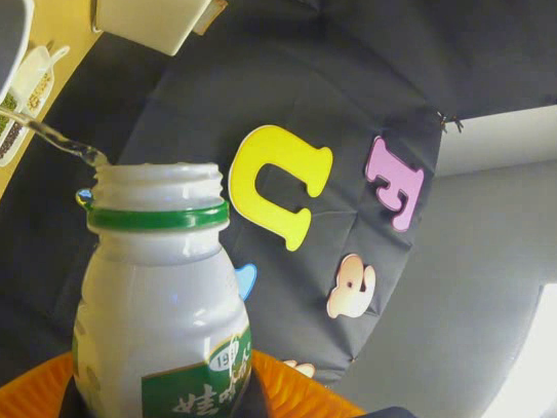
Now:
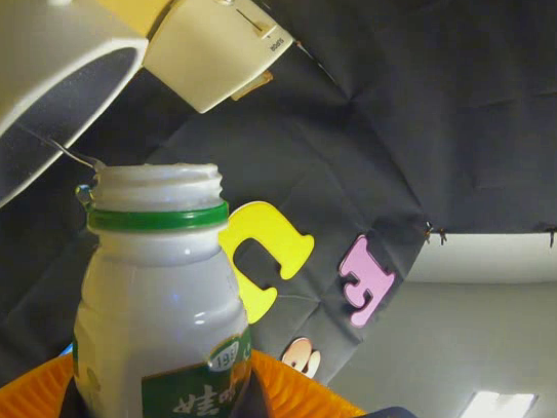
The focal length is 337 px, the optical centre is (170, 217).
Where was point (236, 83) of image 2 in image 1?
[192, 17]
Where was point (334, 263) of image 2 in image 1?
[359, 169]
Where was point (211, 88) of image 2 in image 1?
[172, 29]
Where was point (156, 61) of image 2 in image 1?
[110, 21]
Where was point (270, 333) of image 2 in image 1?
[316, 255]
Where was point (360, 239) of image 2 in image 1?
[377, 141]
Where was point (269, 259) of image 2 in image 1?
[292, 180]
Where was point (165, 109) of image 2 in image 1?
[140, 63]
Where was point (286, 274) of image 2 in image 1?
[314, 192]
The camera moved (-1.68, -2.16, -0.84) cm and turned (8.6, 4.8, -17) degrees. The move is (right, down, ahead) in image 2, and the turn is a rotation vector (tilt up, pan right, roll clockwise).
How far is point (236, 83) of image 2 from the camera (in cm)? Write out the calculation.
In image 1: (192, 17)
Lens distortion: too large to triangulate
Depth by eye ≈ 44.8 cm
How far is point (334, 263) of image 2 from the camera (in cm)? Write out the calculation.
In image 1: (359, 169)
Lens distortion: too large to triangulate
Depth by eye ≈ 113.6 cm
